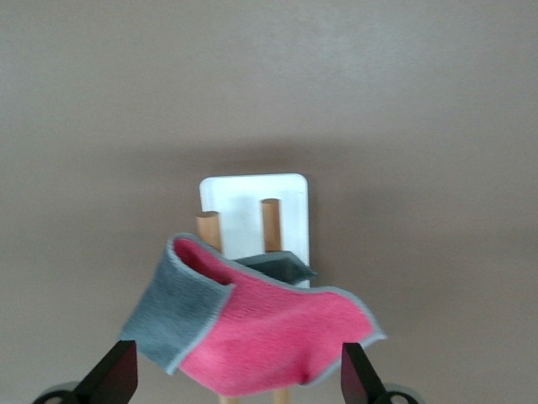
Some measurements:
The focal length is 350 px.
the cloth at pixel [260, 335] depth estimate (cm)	24.8
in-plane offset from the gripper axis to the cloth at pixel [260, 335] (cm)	right 0.8, down 2.9
